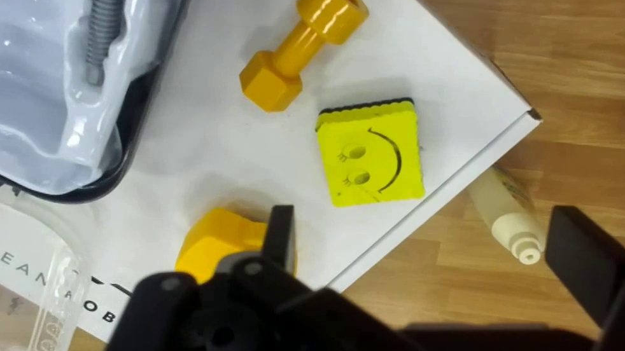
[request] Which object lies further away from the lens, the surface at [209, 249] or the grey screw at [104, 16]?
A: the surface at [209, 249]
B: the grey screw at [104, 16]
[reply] A: the surface at [209, 249]
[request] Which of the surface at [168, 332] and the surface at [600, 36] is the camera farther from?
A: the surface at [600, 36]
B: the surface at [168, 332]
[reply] A: the surface at [600, 36]
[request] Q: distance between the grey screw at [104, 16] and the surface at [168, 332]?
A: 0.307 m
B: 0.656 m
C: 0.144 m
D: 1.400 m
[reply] C: 0.144 m
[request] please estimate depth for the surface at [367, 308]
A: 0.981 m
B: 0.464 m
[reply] B: 0.464 m
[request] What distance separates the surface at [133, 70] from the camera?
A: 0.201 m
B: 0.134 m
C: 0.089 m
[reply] A: 0.201 m
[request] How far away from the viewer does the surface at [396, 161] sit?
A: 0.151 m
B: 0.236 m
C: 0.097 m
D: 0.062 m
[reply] B: 0.236 m
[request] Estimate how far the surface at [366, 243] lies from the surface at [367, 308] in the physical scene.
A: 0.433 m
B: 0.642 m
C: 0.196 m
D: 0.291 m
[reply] C: 0.196 m
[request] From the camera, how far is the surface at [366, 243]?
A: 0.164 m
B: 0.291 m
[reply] B: 0.291 m
